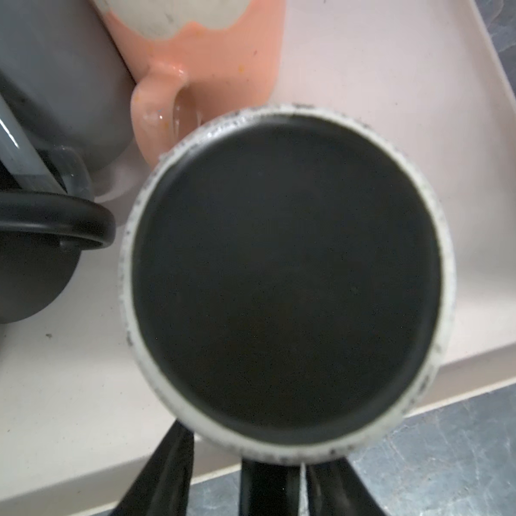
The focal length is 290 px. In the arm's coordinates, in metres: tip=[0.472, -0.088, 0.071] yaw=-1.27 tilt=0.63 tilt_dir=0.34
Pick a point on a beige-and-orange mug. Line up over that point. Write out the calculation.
Beige-and-orange mug: pixel (198, 49)
Spot straight below the gripper: (246, 429)
Gap right in the image ≈ -0.019 m
Gap up in the image ≈ 0.135 m
Image right, in the arm's axes = (cos(yaw), sin(yaw)) = (cos(-1.27), sin(-1.27)) = (0.296, -0.955)
Image up, in the arm's axes = (-sin(yaw), cos(yaw)) = (0.955, 0.296)
Move = gap right * image right + gap up * image up = -0.019 * (0.296, -0.955) + 0.135 * (0.955, 0.296) = (0.123, 0.058) m
New position = tip + move = (0.472, -0.088) + (0.123, 0.058) = (0.595, -0.030) m
Distance to move = sqrt(0.123^2 + 0.058^2) = 0.136 m
Lined up before the move (within 0.02 m)? 0.136 >= 0.02, so no
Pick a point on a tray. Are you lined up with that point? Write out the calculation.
Tray: pixel (395, 61)
Spot straight below the gripper: (246, 429)
Gap right in the image ≈ 0.092 m
Gap up in the image ≈ 0.178 m
Image right, in the arm's axes = (cos(yaw), sin(yaw)) = (cos(-1.27), sin(-1.27)) = (0.296, -0.955)
Image up, in the arm's axes = (-sin(yaw), cos(yaw)) = (0.955, 0.296)
Move = gap right * image right + gap up * image up = 0.092 * (0.296, -0.955) + 0.178 * (0.955, 0.296) = (0.197, -0.035) m
New position = tip + move = (0.472, -0.088) + (0.197, -0.035) = (0.669, -0.123) m
Distance to move = sqrt(0.197^2 + (-0.035)^2) = 0.200 m
Lined up (within 0.02 m)? 0.200 >= 0.02, so no
